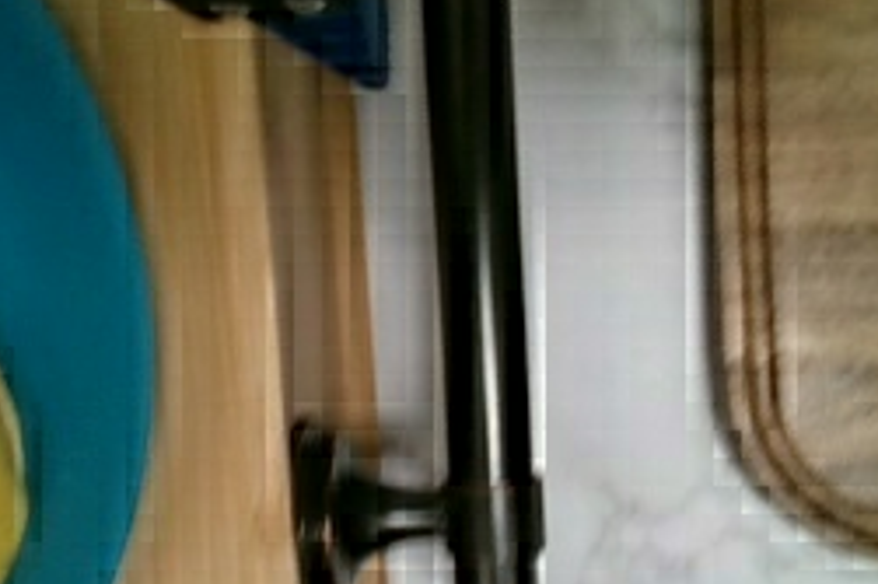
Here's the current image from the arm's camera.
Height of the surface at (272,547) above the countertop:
13 cm
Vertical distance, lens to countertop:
35 cm
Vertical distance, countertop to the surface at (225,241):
13 cm
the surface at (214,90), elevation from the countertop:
13 cm
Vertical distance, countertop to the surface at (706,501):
0 cm
